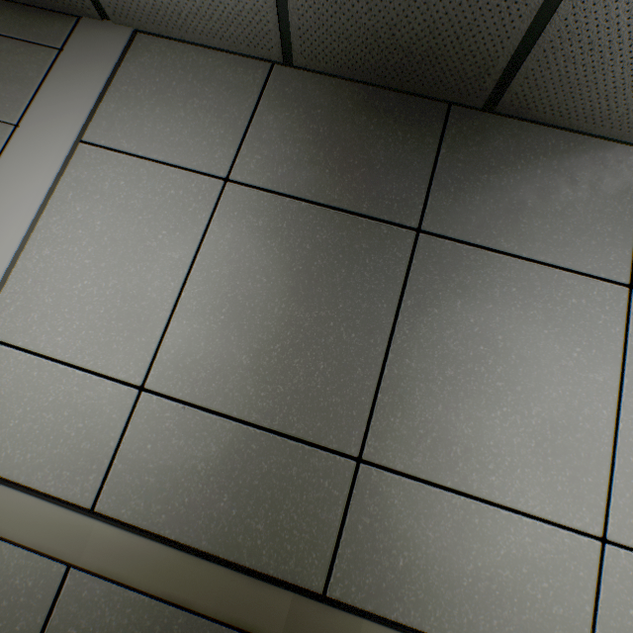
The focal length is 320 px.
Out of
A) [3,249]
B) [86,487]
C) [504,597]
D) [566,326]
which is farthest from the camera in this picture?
[3,249]

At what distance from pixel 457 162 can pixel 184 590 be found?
2050 mm

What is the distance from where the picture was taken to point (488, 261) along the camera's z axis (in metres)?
1.38

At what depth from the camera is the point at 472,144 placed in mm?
1504

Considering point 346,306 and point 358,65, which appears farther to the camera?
point 358,65

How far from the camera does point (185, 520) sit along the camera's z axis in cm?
119

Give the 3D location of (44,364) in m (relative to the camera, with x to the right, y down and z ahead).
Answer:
(-1.14, 0.20, 1.32)

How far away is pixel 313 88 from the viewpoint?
1590 millimetres

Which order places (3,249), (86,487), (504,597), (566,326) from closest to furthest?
1. (504,597)
2. (86,487)
3. (566,326)
4. (3,249)

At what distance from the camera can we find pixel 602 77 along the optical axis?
4.09 ft

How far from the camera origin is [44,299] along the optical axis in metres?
1.38

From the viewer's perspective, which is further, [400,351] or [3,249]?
[3,249]

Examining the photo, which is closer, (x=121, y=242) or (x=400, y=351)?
(x=400, y=351)

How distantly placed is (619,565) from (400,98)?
6.97 ft

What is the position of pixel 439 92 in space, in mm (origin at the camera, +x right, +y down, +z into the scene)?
(582, -1060, 1497)

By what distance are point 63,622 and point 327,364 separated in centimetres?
131

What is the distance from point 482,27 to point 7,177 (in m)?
2.15

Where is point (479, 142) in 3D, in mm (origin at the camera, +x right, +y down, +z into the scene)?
(774, -825, 1505)

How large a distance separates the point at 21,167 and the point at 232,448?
5.37 ft

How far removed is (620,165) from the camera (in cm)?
146

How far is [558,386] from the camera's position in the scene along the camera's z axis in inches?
49.8

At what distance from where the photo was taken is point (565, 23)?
1126mm

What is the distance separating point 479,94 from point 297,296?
4.10 feet
